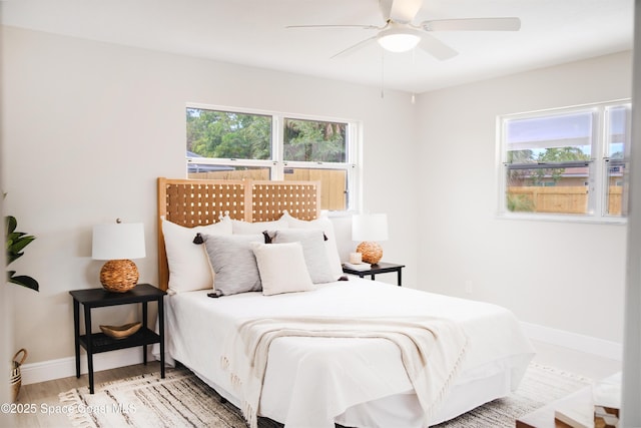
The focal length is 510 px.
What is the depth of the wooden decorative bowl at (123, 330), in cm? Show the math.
Opposite edges: (101, 330), (142, 326)
Real size: about 29.9 cm
Size in pixels = sqrt((142 - 101)^2 + (330 - 326)^2) = 41 px
Depth = focal length * real size / size in pixels = 510 * 29.9 / 41 = 371.9 cm
